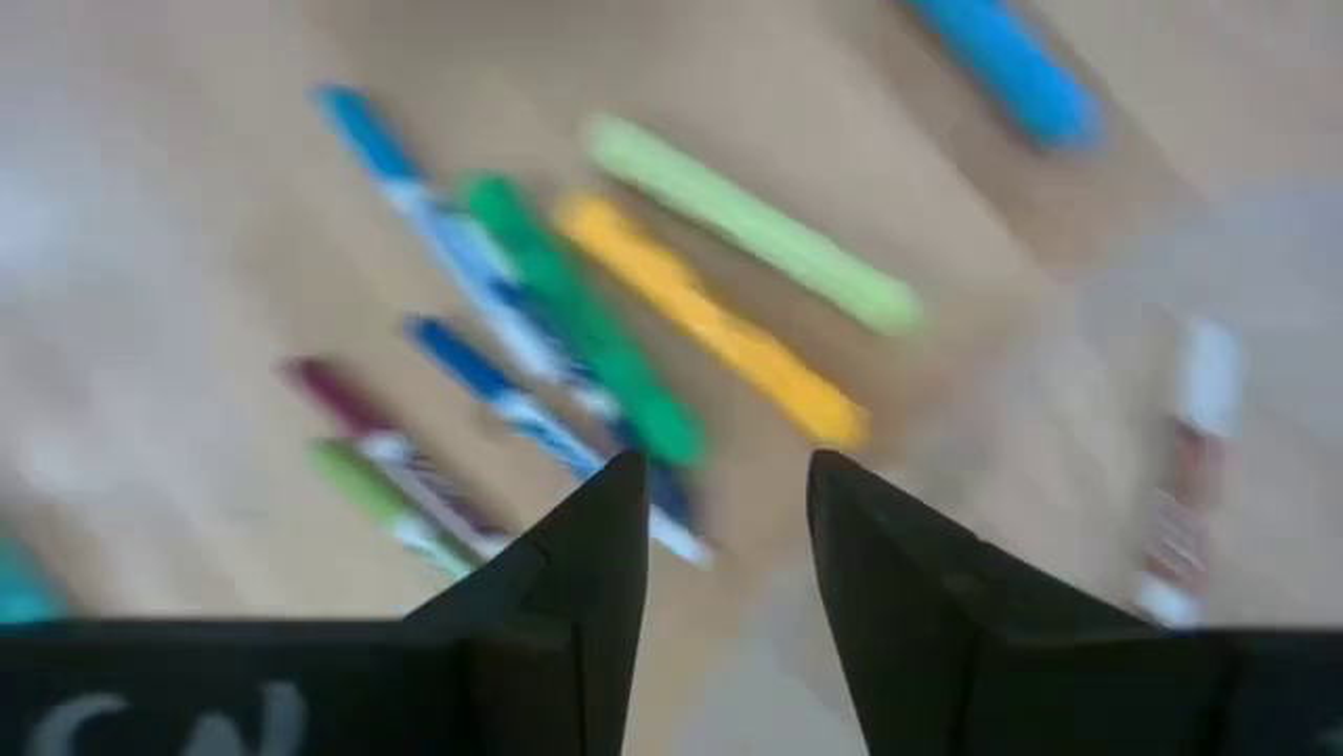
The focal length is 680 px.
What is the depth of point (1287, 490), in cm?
20.7
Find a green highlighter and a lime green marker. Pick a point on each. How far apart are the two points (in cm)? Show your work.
Green highlighter: at (580, 318), depth ≈ 23.4 cm
Lime green marker: at (626, 150), depth ≈ 22.3 cm
Difference in the image plane ≈ 5.7 cm
Depth difference = 23.4 − 22.3 = 1.1 cm
Straight-line distance = √(difference in the image plane² + depth difference²) = √(5.7² + 1.1²) = 5.8 cm
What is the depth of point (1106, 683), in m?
0.042
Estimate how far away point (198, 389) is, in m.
0.282
